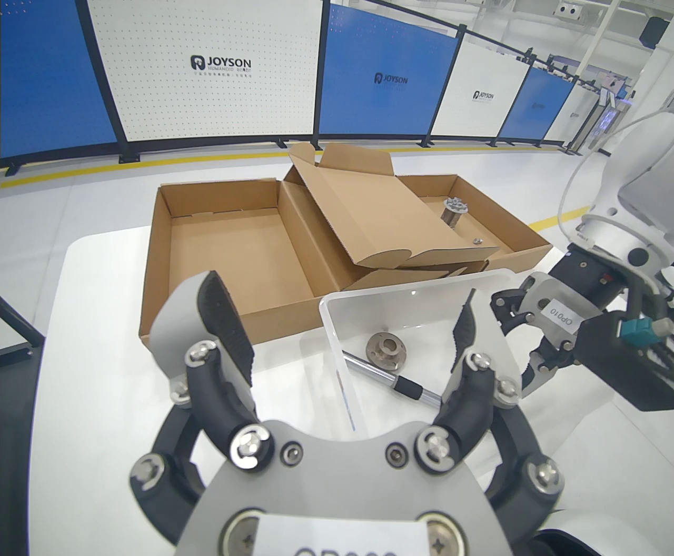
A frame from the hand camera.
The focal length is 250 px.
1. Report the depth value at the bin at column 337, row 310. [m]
The bin at column 337, row 310 sits about 0.305 m away.
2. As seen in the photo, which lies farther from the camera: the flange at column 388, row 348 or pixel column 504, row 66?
Pixel column 504, row 66 sits farther back.
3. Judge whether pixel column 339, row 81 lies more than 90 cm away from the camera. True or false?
true
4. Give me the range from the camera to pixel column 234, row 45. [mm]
Somewhere near 1420 mm.
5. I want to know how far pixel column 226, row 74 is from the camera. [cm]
The depth is 152.0 cm.
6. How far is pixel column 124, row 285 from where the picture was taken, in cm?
Maybe 38.7 cm.
